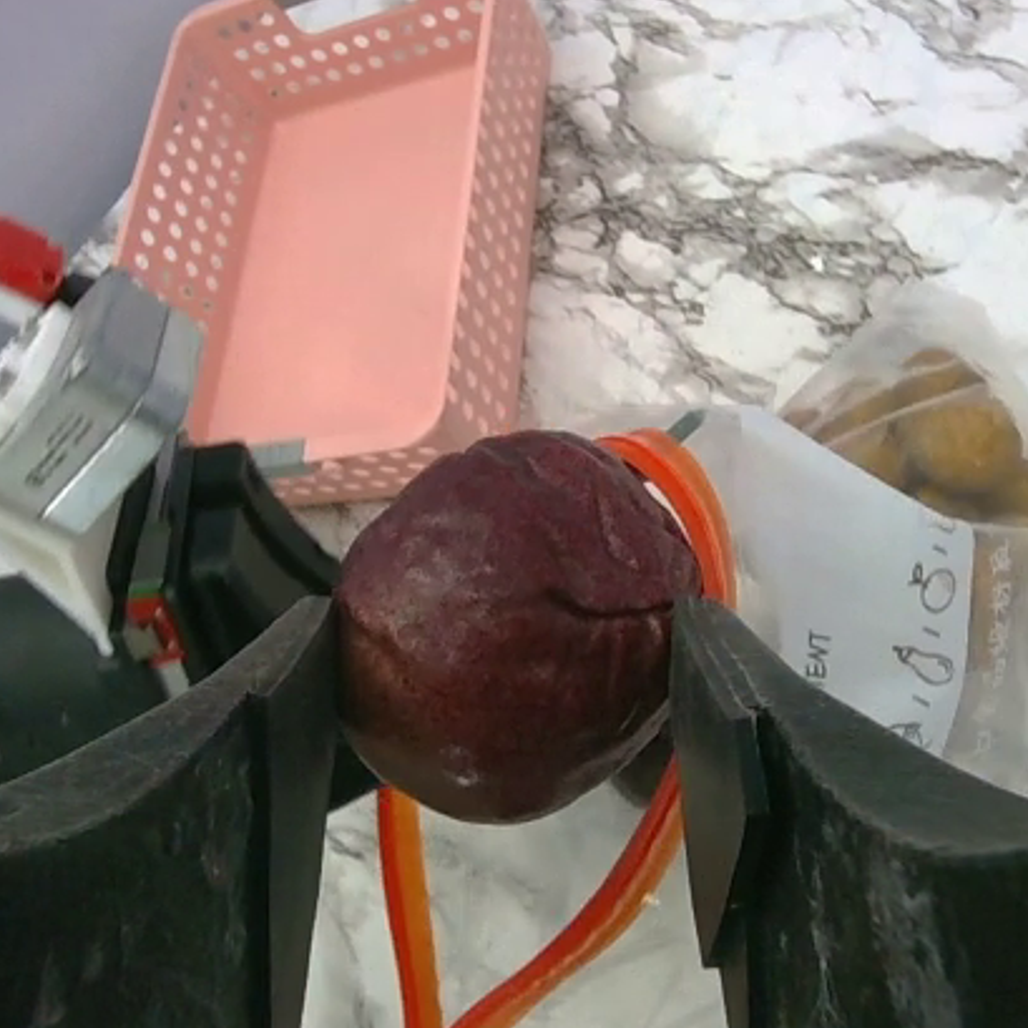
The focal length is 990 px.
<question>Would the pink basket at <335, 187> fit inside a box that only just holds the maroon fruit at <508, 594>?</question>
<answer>No.</answer>
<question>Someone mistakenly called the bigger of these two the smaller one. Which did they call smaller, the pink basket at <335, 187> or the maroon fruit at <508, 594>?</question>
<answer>The pink basket.</answer>
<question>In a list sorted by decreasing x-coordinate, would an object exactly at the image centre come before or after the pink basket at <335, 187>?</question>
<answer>Before.</answer>
